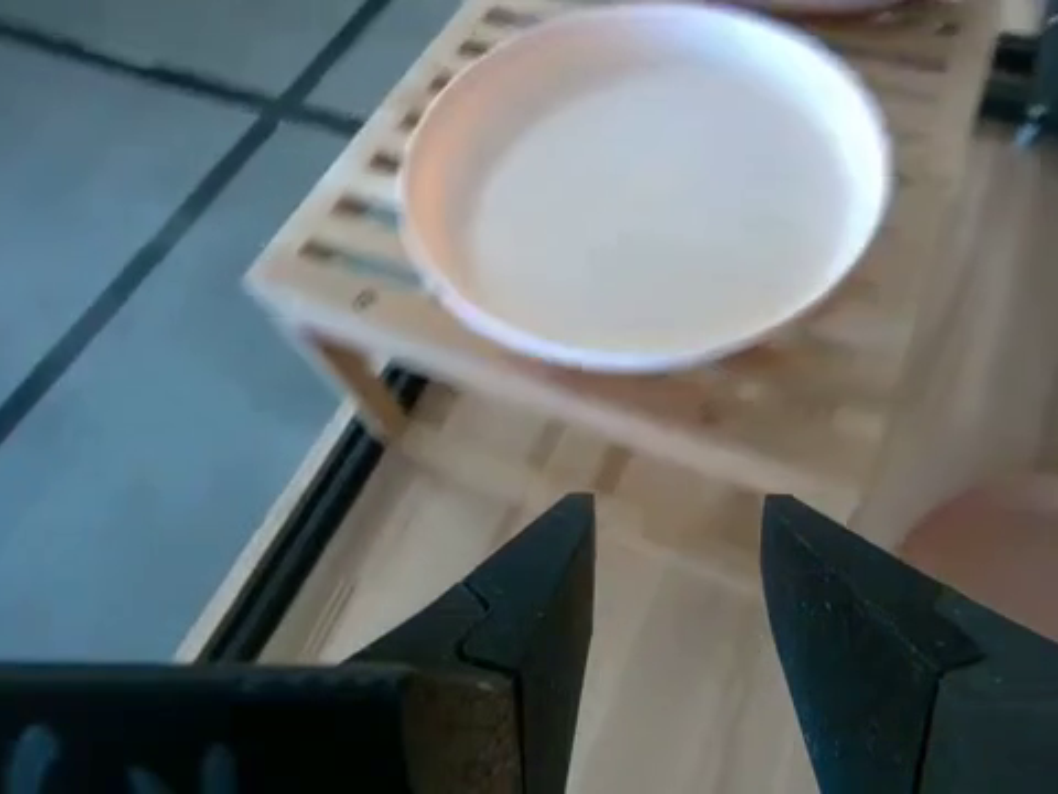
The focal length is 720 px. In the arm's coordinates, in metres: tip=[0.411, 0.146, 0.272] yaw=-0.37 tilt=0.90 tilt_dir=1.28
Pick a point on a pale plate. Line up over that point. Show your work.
Pale plate: at (649, 157)
Spot straight below the gripper: (703, 740)
Error right in the image ≈ -0.008 m
Error up in the image ≈ 0.204 m
Image right, in the arm's axes = (cos(yaw), sin(yaw)) = (cos(-0.37), sin(-0.37)) = (0.932, -0.362)
Image up, in the arm's axes = (-sin(yaw), cos(yaw)) = (0.362, 0.932)
Move = error right × image right + error up × image up = -0.008 × (0.932, -0.362) + 0.204 × (0.362, 0.932) = (0.066, 0.193) m
New position = tip + move = (0.411, 0.146) + (0.066, 0.193) = (0.477, 0.339) m
Length of the move = √(0.066² + 0.193²) = 0.204 m
Lined up before the move (within 0.02 m)? 0.204 ≥ 0.02, so no
